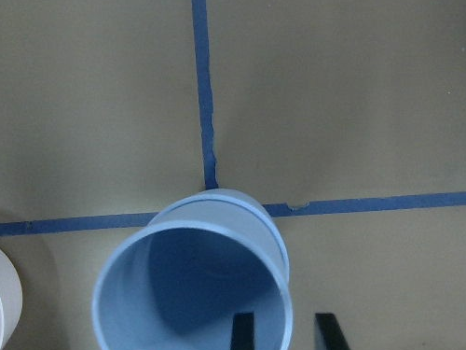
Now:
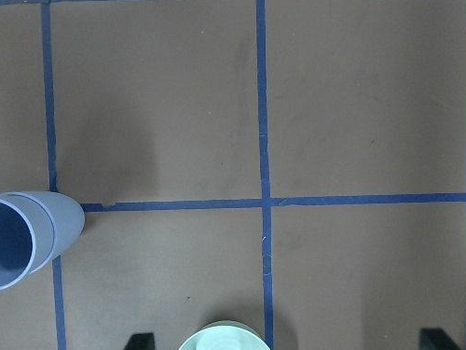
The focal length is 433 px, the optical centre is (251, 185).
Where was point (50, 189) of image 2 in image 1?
[209, 184]
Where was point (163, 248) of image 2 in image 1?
[385, 270]
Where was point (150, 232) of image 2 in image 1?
[365, 246]
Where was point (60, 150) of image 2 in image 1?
[220, 122]
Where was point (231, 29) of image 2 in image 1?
out of view
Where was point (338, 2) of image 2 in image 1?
out of view
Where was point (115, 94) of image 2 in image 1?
[308, 27]
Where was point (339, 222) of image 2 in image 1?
out of view
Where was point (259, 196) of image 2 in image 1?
out of view
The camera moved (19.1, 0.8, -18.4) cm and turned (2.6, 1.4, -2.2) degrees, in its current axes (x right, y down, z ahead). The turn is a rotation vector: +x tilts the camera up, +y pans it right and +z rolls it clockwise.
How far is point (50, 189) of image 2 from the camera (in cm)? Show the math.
Same point in image 1: (209, 184)
Lens distortion: small
With the camera's turn undone = (209, 184) rotated by (-2.6, -1.4, 2.2) degrees = (198, 202)
Shift in x = 198 − 50 = 148 px
Pixels from centre = 198 − 251 = -53 px
Depth = (focal length × move right − pixels from centre × move ahead) / shift = (433 × 19.1 − (-53) × (-18.4)) / 148 = (8270.3 − 975.2) / 148 = 7295.1 / 148 = 49.3 cm
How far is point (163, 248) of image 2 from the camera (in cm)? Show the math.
Same point in image 1: (385, 270)
Lens distortion: small
With the camera's turn undone = (385, 270) rotated by (-2.6, -1.4, 2.2) degrees = (371, 295)
Shift in x = 371 − 163 = 208 px
Pixels from centre = 371 − 251 = 120 px
Depth = (focal length × move right − pixels from centre × move ahead) / shift = (433 × 19.1 − 120 × (-18.4)) / 208 = (8270.3 − (-2208)) / 208 = 10478.3 / 208 = 50.4 cm
